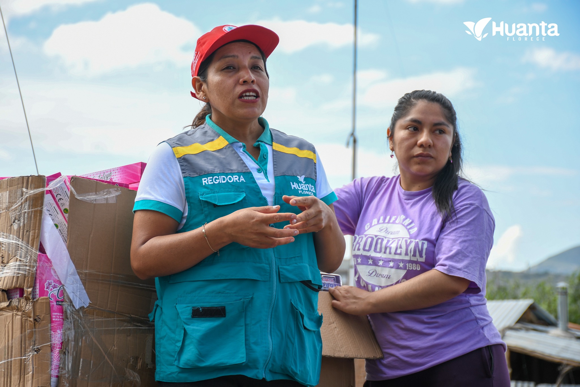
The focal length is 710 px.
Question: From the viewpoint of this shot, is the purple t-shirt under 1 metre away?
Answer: no

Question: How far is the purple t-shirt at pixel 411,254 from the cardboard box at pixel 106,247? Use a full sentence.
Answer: As the crow flies, the purple t-shirt at pixel 411,254 to the cardboard box at pixel 106,247 is 0.8 metres.

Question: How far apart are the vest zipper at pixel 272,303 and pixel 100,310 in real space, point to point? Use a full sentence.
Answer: Measured point to point, the vest zipper at pixel 272,303 and pixel 100,310 are 0.4 metres apart.

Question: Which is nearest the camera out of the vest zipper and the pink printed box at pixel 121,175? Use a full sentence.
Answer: Weighing the vest zipper against the pink printed box at pixel 121,175 for camera distance, the nearer is the vest zipper.

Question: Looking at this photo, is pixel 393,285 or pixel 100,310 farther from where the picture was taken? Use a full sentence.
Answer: Between pixel 393,285 and pixel 100,310, the object deeper in the scene is pixel 393,285.

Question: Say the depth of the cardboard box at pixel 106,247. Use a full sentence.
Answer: The cardboard box at pixel 106,247 lies at roughly 1.7 metres from the camera.

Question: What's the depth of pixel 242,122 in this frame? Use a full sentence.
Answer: The camera's distance to pixel 242,122 comes out to 1.8 metres.

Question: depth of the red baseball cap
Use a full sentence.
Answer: The distance from the camera to the red baseball cap is 1.7 metres.

